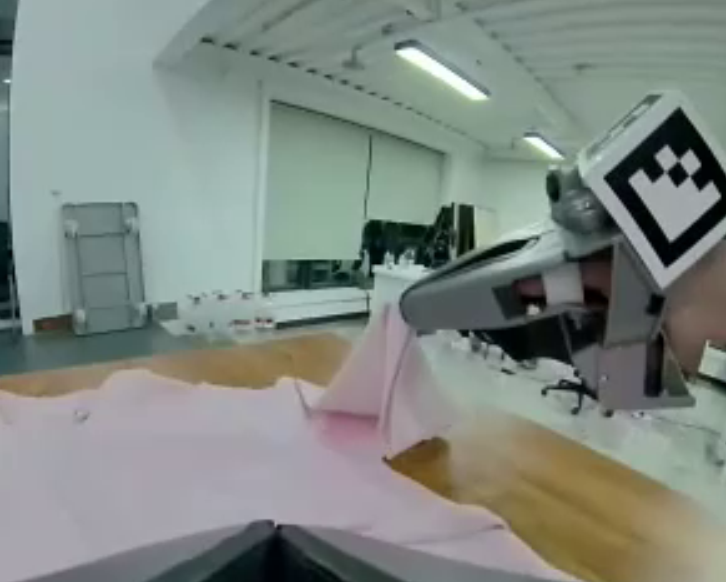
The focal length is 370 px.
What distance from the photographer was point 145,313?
2.947 meters

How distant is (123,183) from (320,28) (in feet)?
6.986

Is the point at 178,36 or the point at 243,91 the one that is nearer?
the point at 178,36

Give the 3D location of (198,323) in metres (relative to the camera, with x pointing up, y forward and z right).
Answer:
(-0.291, 3.358, -1.564)

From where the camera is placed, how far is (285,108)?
4002 mm

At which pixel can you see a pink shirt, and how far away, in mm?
(23,485), 204 mm

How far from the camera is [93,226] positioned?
8.519 feet

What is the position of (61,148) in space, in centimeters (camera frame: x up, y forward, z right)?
(125.2, 235.9, -233.0)

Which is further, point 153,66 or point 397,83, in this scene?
point 397,83

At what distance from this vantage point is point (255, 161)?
372.3 centimetres

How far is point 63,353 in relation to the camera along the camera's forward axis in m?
2.172

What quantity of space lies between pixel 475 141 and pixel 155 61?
504.9cm

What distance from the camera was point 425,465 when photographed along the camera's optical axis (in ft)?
1.207

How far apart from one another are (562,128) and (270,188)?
3.499 m

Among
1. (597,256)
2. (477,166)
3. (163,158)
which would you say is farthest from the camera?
(477,166)

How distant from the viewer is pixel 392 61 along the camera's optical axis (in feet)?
11.714

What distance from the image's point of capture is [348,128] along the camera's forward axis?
15.463ft

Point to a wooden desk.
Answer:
(647, 518)

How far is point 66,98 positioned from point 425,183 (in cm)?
494.7
